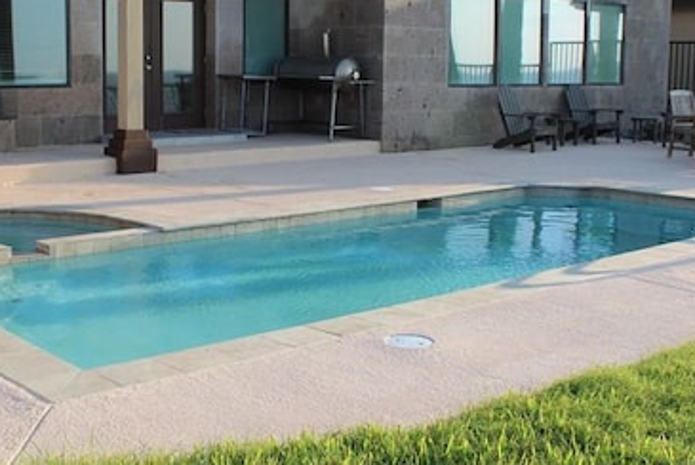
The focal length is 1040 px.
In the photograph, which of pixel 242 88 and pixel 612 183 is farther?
pixel 242 88

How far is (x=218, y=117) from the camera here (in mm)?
16759

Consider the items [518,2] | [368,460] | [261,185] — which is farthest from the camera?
[518,2]

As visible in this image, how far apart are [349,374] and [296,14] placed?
42.8 ft

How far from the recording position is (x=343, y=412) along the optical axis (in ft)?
15.2

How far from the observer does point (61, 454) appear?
4.01 meters

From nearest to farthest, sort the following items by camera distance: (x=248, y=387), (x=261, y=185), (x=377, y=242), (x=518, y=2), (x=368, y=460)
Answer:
(x=368, y=460), (x=248, y=387), (x=377, y=242), (x=261, y=185), (x=518, y=2)

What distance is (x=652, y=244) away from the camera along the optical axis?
10.6 metres

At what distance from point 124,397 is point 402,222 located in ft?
21.9

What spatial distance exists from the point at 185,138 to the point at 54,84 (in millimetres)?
2084

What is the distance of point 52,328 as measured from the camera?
7.10 m

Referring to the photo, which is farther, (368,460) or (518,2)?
(518,2)

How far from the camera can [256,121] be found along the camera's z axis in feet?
56.6

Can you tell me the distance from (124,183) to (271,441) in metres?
8.55

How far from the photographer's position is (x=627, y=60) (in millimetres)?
20755

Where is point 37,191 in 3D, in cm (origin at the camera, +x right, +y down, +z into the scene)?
(-349, -46, 1144)

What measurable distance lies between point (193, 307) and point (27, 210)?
314 centimetres

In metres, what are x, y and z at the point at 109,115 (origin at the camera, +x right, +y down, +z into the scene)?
(-3.62, -1.78, 15.53)

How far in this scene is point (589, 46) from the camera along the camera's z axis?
19.9 meters

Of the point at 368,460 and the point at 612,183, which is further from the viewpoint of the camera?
the point at 612,183

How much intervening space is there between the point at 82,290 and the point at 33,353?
257 centimetres

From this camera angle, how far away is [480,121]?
707 inches

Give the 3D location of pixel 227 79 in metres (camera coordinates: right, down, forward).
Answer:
(-1.96, -2.50, 16.74)
